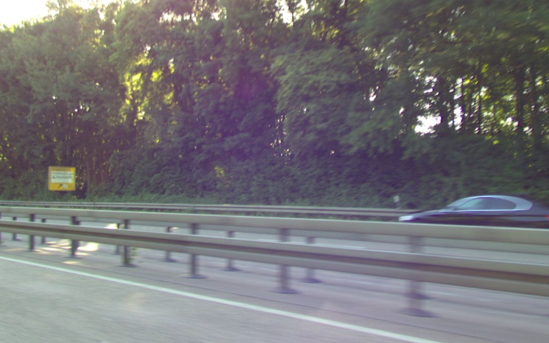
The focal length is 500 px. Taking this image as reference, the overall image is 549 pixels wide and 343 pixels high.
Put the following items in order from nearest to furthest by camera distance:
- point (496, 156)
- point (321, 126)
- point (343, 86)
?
point (496, 156) → point (321, 126) → point (343, 86)

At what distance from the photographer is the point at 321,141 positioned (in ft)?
83.5

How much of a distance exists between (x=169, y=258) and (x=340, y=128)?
1370cm

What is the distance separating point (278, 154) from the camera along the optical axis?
3119 centimetres

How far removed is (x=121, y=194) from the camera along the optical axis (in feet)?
134

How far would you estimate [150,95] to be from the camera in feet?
115

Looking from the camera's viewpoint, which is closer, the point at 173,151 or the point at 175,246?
the point at 175,246

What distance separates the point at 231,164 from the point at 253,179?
2319mm

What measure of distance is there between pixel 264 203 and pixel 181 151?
8.72 metres

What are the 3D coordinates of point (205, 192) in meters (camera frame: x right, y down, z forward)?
(-4.86, 1.39, 34.79)

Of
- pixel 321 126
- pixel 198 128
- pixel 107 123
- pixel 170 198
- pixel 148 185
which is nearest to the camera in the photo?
pixel 321 126

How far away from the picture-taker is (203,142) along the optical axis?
32.3 metres

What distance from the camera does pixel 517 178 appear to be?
824 inches

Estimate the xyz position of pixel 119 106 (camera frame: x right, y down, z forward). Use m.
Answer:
(-13.87, -5.64, 44.49)

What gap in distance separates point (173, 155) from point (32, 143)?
18.0 m

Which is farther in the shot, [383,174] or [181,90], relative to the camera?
[181,90]

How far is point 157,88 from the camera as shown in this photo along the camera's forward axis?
34.8 metres

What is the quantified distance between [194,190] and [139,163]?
7.19 metres

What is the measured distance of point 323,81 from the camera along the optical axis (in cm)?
2520

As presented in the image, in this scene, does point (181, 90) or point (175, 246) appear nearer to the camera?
point (175, 246)

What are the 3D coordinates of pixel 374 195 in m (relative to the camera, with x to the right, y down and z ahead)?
(4.92, 1.14, 24.91)

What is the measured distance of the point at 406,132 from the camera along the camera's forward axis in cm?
2455

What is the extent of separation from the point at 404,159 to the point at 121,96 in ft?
90.5
